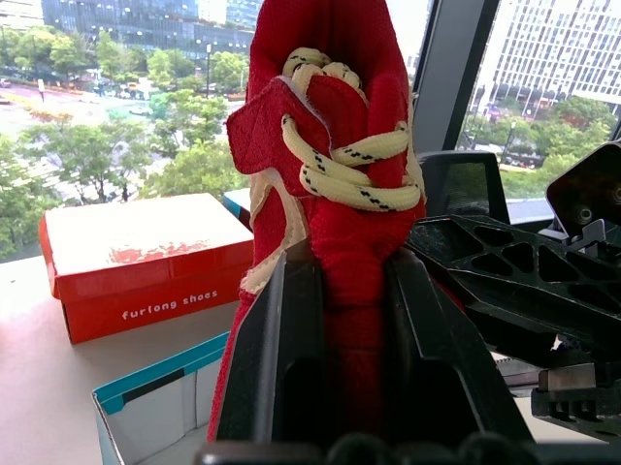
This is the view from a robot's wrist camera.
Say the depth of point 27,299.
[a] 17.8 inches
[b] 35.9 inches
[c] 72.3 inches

a

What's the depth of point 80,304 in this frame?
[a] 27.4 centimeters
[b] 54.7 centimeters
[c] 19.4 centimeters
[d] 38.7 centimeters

d

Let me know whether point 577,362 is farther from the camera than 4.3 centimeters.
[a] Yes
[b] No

a

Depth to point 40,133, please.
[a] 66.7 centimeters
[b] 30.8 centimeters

a

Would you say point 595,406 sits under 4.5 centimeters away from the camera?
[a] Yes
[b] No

b

